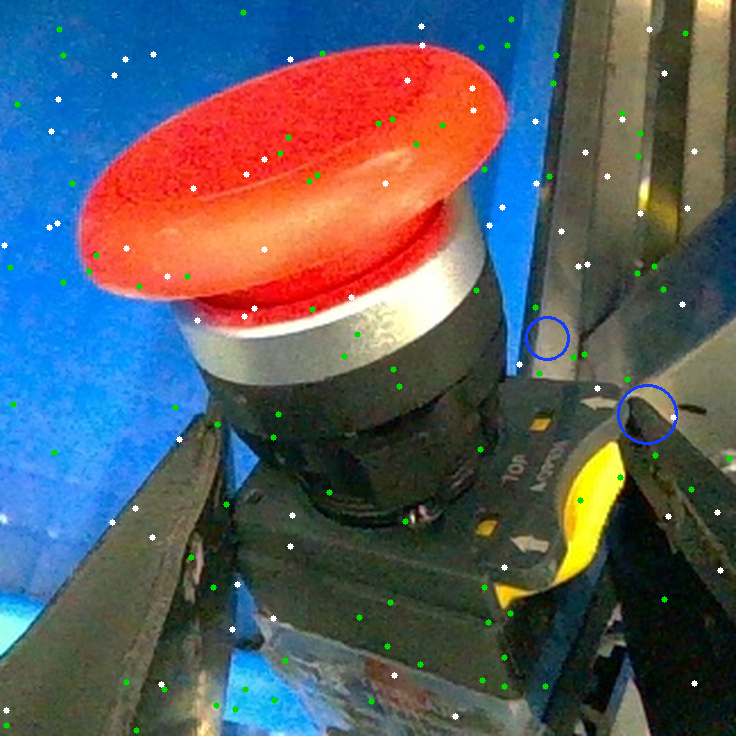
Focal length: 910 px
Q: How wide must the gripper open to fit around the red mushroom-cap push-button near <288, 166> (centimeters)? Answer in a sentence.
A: Side to side, the width of the red mushroom-cap push-button near <288, 166> is about 3.3 cm.
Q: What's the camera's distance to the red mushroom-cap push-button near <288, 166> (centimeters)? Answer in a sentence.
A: The depth at the red mushroom-cap push-button near <288, 166> is 6.8 cm.
